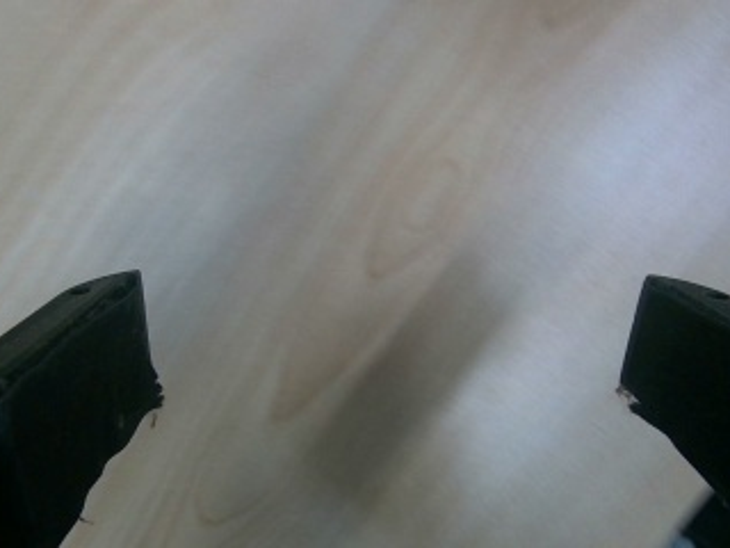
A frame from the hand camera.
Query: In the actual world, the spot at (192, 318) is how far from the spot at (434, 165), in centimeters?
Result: 9 centimeters.
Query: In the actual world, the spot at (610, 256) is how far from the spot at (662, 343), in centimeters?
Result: 8 centimeters.
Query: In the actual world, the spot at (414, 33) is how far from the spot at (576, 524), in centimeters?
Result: 17 centimeters.
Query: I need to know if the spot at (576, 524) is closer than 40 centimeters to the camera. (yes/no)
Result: Yes.
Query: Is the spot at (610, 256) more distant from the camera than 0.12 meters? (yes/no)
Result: Yes.
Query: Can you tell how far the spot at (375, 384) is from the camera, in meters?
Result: 0.16 meters.
